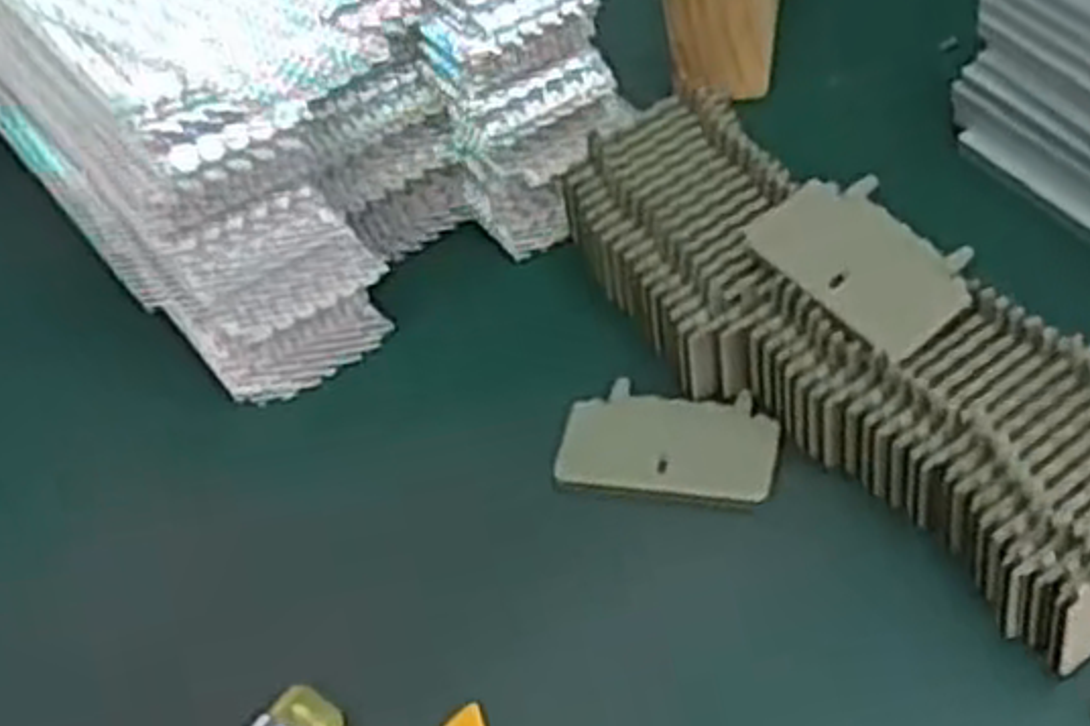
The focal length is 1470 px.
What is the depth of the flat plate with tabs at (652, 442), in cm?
59.6
